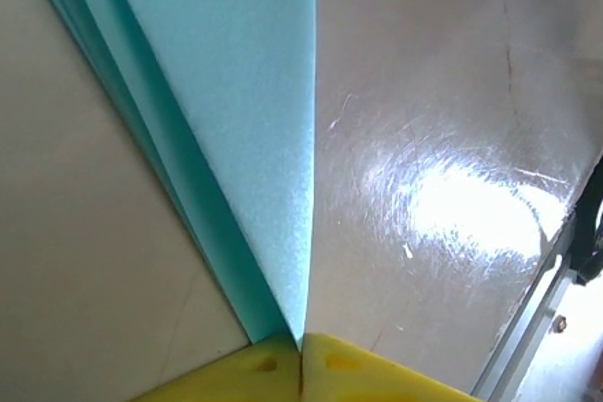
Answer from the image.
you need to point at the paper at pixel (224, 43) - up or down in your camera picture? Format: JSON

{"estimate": "up"}

